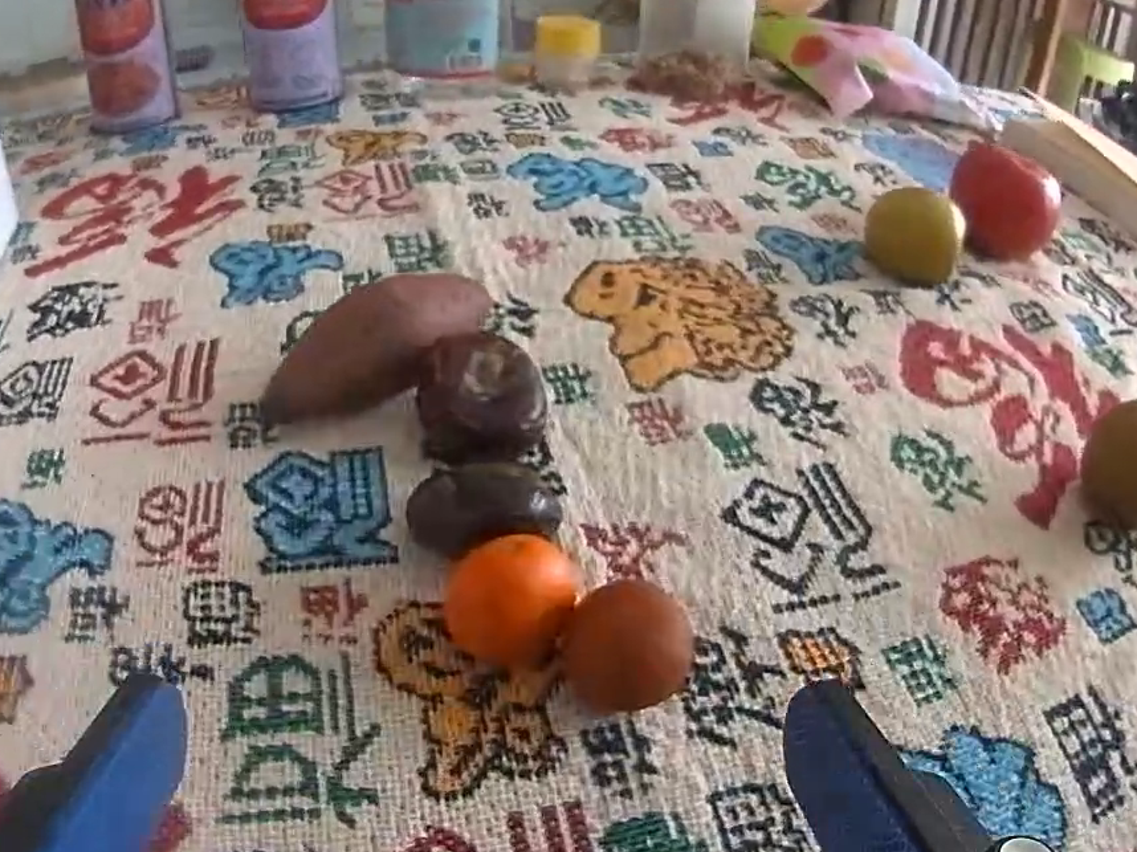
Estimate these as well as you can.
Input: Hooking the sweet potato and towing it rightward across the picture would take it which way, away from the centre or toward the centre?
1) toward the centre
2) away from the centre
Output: 1
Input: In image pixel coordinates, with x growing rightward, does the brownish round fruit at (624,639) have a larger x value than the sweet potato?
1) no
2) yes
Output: 2
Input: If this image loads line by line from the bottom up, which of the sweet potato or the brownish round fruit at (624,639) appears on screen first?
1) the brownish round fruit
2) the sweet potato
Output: 1
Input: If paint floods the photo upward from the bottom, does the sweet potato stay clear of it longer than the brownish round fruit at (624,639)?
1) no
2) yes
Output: 2
